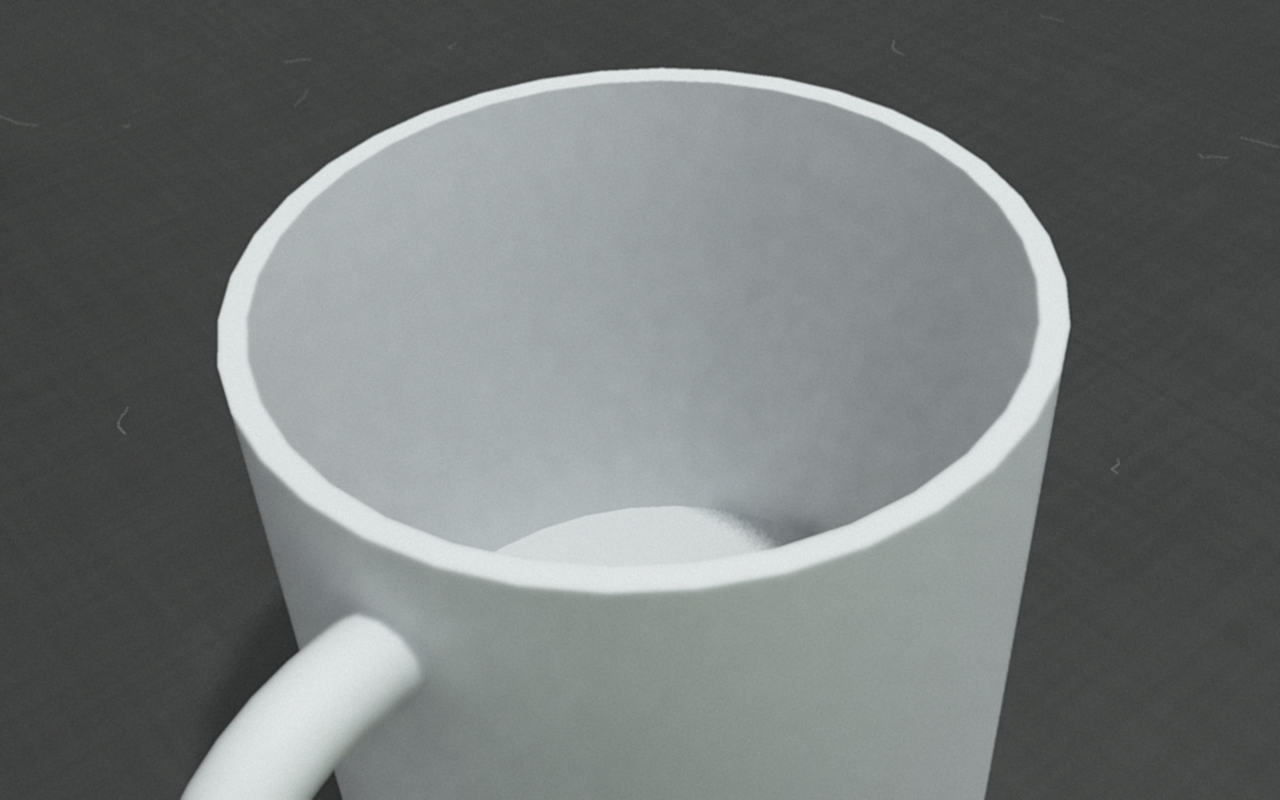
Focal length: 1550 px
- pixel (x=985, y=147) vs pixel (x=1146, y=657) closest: pixel (x=1146, y=657)
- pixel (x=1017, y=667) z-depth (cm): 23.0
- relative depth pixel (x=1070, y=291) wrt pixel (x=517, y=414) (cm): 6.5
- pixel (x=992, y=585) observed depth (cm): 16.0
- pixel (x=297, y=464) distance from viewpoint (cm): 14.9
